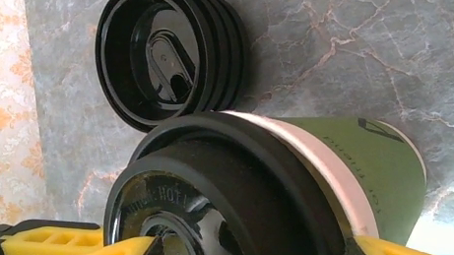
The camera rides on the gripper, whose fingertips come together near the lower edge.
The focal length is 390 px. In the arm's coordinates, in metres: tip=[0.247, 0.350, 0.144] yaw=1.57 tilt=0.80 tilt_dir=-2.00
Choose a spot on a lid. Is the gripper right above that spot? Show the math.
Lid: at (228, 211)
Spot straight below the gripper: (259, 250)
Gap right in the picture ≈ -0.008 m
Gap up in the picture ≈ 0.009 m
Picture right, in the arm's axes = (cos(yaw), sin(yaw)) = (cos(1.57), sin(1.57)) = (0.001, 1.000)
Picture up, in the arm's axes = (-sin(yaw), cos(yaw)) = (-1.000, 0.001)
Move = gap right · picture right + gap up · picture up = -0.008 · (0.001, 1.000) + 0.009 · (-1.000, 0.001) = (-0.009, -0.008) m
New position = tip + move = (0.247, 0.350) + (-0.009, -0.008) = (0.238, 0.342) m
Distance to move = √((-0.009)² + (-0.008)²) = 0.012 m
Lined up (within 0.02 m)? 0.012 < 0.02, so yes
